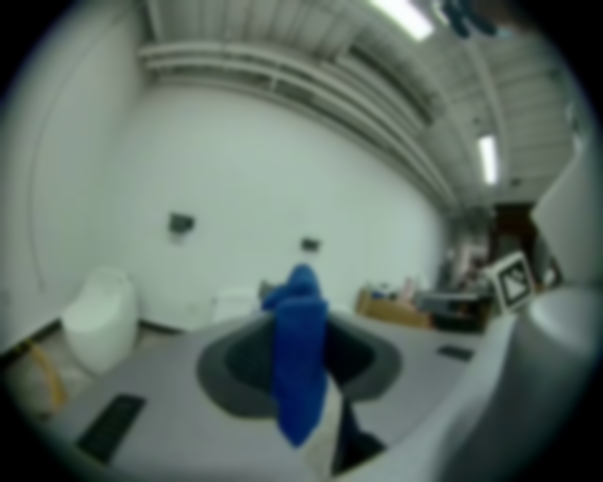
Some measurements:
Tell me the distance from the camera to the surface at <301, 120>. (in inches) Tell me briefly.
46.2 inches, roughly.

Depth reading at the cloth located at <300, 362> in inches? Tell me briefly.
About 3.2 inches.

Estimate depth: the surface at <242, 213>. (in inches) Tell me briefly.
41.6 inches.

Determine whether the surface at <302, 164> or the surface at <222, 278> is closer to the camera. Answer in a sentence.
It's the surface at <222, 278>.

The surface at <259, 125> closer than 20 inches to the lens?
no

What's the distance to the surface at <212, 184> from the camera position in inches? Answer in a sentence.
The depth is 37.7 inches.

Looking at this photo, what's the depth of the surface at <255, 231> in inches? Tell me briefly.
Somewhere near 43.3 inches.

